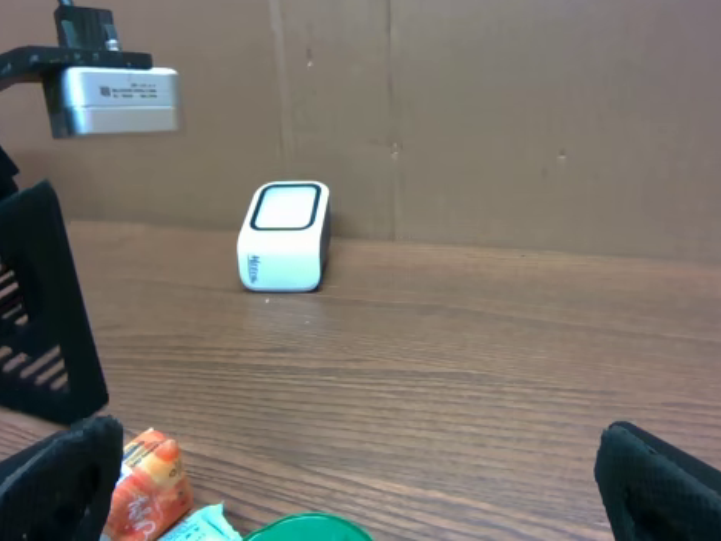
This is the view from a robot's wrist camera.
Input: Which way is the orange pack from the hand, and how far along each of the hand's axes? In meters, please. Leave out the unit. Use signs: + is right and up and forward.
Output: (-0.115, -0.156, +0.121)
